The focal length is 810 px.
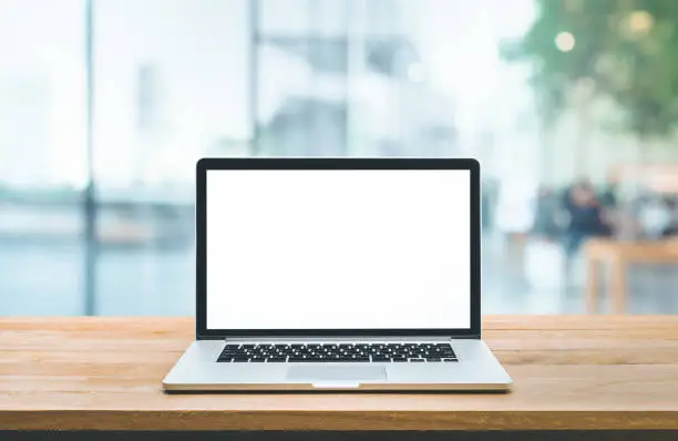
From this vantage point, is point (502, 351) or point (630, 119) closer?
point (502, 351)

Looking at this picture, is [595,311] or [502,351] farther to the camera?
[595,311]

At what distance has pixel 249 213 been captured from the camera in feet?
4.03

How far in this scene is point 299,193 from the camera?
4.08 feet

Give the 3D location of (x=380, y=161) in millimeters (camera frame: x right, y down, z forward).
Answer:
(64, -91, 1239)

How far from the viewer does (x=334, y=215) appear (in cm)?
124

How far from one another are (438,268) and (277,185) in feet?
0.91

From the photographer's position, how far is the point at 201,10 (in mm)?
3666

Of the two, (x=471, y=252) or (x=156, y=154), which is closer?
(x=471, y=252)

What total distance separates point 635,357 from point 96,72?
3.11 metres

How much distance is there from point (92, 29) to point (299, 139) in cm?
107

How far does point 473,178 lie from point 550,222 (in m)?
2.72

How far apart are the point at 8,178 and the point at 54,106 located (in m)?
0.41

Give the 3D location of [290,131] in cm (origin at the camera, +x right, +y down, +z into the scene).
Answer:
(-22, -41, 374)

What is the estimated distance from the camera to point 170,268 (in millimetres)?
3854

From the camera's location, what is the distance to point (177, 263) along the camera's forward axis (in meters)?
3.86

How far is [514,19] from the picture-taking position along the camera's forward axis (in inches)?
145

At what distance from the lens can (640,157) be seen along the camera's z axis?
3814mm

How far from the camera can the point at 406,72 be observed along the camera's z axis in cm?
373

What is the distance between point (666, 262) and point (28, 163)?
3.07 metres

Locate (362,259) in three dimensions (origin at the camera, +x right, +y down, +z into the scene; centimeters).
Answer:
(4, 6, 124)
